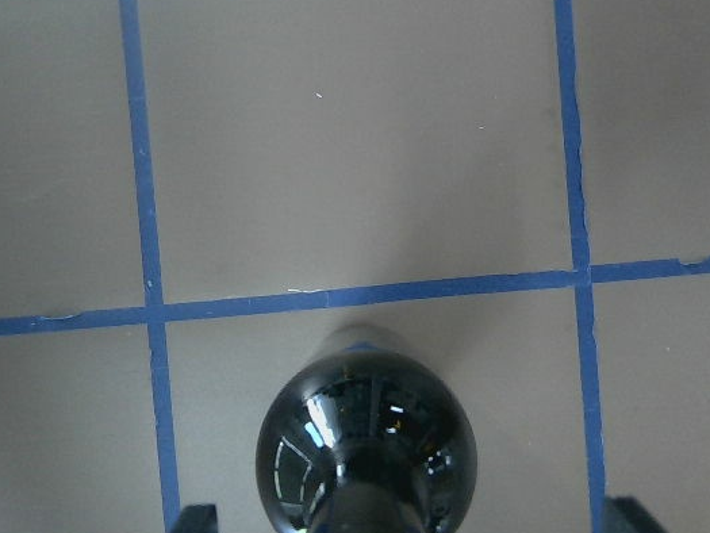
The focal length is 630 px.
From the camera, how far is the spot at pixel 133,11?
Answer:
~357 mm
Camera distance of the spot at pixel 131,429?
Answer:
~358 mm
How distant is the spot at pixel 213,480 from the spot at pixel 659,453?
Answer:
~253 mm
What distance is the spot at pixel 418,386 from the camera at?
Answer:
~199 mm
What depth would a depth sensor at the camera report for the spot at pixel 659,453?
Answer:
~347 mm
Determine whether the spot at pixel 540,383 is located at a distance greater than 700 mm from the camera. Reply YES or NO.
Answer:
NO
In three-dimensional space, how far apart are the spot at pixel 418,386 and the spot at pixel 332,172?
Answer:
~182 mm
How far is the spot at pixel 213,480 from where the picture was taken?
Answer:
~356 mm
